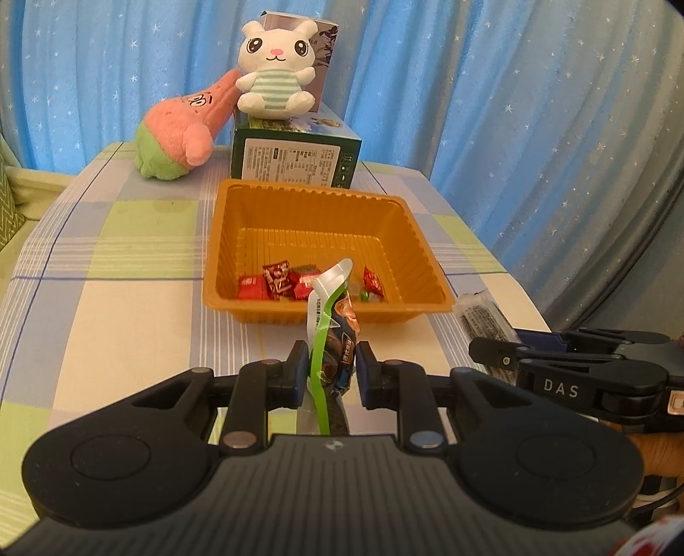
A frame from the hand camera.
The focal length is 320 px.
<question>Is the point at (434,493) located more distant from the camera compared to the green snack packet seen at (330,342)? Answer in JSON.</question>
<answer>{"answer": false}</answer>
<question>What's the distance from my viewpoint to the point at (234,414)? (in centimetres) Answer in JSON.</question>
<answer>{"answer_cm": 6.9}</answer>
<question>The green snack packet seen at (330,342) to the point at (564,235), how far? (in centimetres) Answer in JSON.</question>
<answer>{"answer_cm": 117.3}</answer>
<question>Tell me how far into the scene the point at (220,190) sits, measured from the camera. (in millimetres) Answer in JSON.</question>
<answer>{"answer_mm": 386}</answer>
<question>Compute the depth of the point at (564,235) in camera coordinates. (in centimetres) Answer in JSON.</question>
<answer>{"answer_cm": 93.9}</answer>
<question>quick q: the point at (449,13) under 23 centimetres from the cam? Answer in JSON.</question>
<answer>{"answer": false}</answer>
